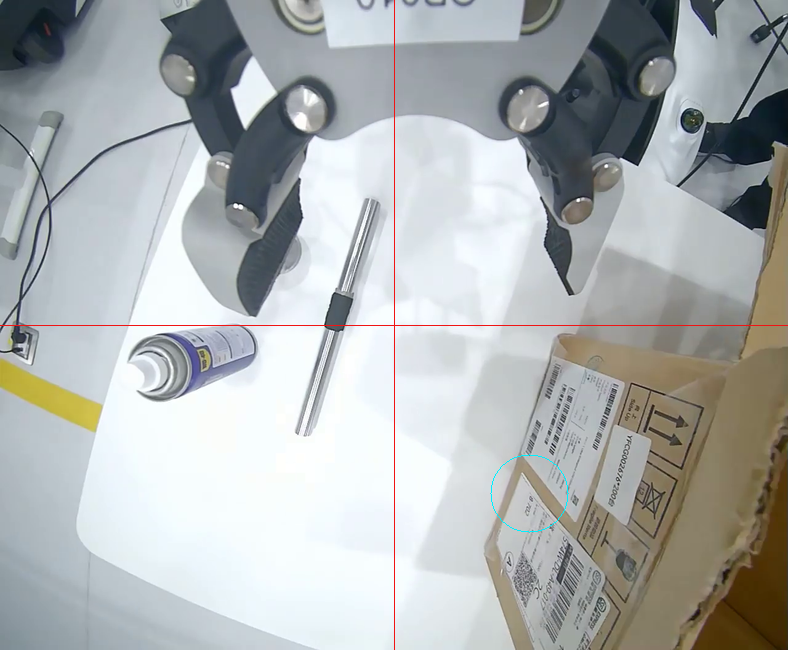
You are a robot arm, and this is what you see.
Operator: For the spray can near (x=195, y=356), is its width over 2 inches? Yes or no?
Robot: No.
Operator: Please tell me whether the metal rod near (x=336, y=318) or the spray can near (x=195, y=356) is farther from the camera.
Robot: That would be the metal rod.
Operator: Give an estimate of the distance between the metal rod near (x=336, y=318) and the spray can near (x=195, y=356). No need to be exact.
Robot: They're about 4 inches apart.
